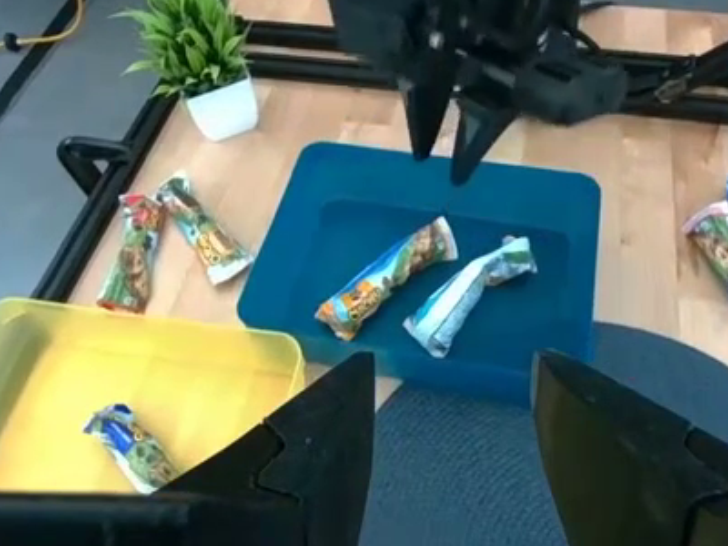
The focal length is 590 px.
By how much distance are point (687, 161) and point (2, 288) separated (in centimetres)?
170.2

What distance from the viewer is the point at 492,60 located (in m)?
0.306

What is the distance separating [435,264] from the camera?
0.517m

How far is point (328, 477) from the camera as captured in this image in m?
0.069

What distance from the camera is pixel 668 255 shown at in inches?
19.82

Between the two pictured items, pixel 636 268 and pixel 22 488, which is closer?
pixel 22 488

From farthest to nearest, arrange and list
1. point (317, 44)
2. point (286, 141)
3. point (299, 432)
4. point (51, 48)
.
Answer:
1. point (51, 48)
2. point (317, 44)
3. point (286, 141)
4. point (299, 432)

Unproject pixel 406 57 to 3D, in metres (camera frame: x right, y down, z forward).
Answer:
(0.020, -0.102, 0.278)

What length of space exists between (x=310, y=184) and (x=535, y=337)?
23.8cm

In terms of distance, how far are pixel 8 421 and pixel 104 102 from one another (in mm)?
1794

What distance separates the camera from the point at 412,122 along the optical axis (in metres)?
0.384

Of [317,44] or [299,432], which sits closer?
[299,432]

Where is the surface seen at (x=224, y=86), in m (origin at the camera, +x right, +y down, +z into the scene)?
(-0.133, -0.179, 0.568)

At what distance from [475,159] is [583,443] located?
0.305 m

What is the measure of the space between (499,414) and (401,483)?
3.56 inches

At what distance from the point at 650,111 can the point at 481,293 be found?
10.90 inches

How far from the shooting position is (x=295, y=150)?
2.008 feet

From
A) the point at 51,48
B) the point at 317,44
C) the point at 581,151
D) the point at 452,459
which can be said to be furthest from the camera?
the point at 51,48

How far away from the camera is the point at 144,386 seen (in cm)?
48.6

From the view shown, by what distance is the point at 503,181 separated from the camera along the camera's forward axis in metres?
0.500

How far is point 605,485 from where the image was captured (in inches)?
2.91

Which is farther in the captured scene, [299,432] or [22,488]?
[22,488]

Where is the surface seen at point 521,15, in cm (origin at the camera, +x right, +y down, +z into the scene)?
(8.5, -13.8, 31.3)
